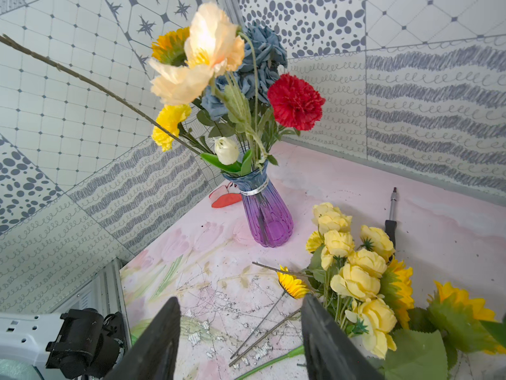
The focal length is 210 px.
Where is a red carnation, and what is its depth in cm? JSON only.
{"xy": [296, 100], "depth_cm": 25.4}
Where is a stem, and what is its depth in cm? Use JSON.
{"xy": [286, 357], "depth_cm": 35.2}
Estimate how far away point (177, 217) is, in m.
0.800
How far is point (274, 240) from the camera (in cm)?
48.7
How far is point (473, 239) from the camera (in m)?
0.370
